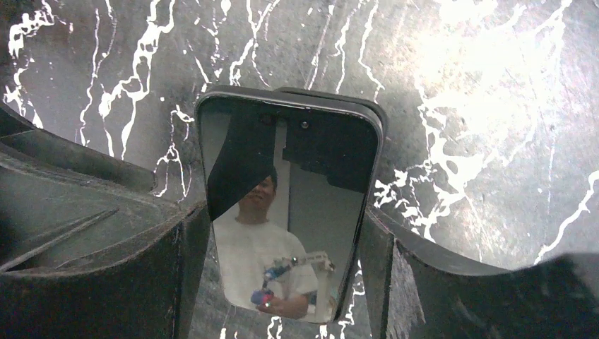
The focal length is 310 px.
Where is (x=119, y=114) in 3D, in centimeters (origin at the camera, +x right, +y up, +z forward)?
(-14.4, 4.6, 24.1)

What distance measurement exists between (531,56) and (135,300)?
19.3cm

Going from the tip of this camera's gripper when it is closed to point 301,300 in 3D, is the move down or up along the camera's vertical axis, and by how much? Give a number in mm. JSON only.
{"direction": "down", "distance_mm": 53}

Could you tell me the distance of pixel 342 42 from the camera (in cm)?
17.5

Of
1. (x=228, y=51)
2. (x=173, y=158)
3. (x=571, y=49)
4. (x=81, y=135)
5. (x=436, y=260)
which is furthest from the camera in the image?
(x=81, y=135)

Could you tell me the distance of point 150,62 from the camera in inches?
8.69

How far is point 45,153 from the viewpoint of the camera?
0.597ft

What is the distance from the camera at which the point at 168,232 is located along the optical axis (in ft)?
0.330

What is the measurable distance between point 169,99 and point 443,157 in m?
0.189

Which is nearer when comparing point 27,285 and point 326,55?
point 27,285

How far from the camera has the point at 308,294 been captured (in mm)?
166

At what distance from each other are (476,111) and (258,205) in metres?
0.124

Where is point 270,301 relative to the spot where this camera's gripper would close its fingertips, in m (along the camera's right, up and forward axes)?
(-0.009, -0.056, 0.025)

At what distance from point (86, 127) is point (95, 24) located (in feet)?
0.271

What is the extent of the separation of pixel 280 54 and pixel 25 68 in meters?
0.239

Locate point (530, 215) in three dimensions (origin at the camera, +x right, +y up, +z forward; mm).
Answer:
(124, -23, 164)

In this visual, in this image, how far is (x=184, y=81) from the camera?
21.5 centimetres

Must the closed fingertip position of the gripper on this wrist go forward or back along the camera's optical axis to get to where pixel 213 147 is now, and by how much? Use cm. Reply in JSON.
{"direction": "back", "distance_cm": 2.4}

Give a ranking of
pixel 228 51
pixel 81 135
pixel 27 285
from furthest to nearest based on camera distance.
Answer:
pixel 81 135
pixel 228 51
pixel 27 285

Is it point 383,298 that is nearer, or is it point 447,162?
point 383,298

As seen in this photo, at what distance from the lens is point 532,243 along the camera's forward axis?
167 mm

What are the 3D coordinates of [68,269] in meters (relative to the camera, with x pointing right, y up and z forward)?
(-0.052, -0.022, 0.067)

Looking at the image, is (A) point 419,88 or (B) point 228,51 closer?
(A) point 419,88

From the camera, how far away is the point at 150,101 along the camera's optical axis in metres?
0.228

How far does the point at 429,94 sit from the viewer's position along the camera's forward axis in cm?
16.7

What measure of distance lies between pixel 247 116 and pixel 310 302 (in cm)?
11.0

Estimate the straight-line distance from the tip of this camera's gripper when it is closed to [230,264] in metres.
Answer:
0.046
